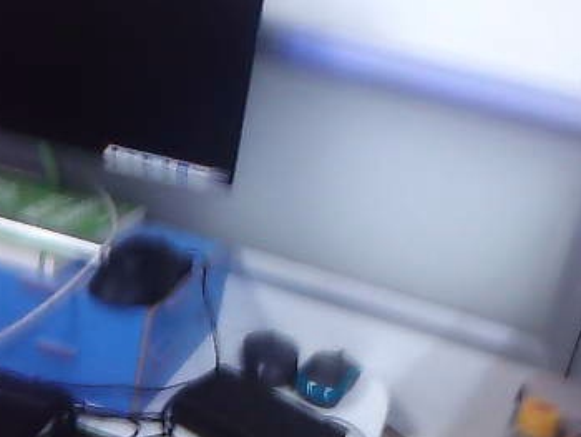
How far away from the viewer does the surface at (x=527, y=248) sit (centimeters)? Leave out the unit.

81.9

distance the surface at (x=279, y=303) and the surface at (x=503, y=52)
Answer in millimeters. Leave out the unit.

386

